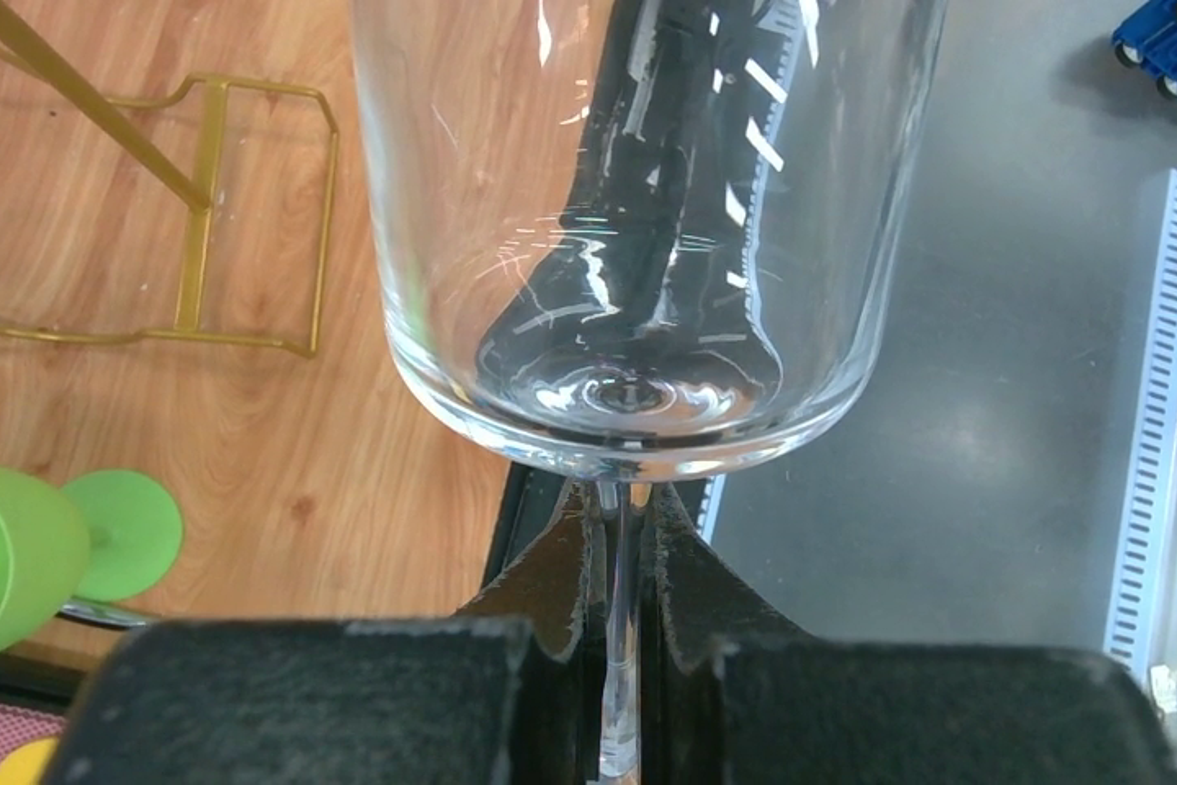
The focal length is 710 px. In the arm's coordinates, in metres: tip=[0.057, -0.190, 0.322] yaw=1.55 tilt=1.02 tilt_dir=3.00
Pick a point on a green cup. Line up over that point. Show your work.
Green cup: at (30, 540)
Going straight down, the gripper lands at: (625, 481)
Gap right in the image ~ -0.195 m
Gap up in the image ~ -0.025 m
Image right, in the arm's axes = (cos(yaw), sin(yaw)) = (cos(1.55), sin(1.55)) = (0.021, 1.000)
Image up, in the arm's axes = (-sin(yaw), cos(yaw)) = (-1.000, 0.021)
Move = gap right * image right + gap up * image up = -0.195 * (0.021, 1.000) + (-0.025) * (-1.000, 0.021) = (0.021, -0.196) m
New position = tip + move = (0.057, -0.190) + (0.021, -0.196) = (0.078, -0.386) m
Distance to move = sqrt(0.021**2 + (-0.196)**2) = 0.197 m
Lined up already (within 0.02 m)? 0.197 >= 0.02, so no
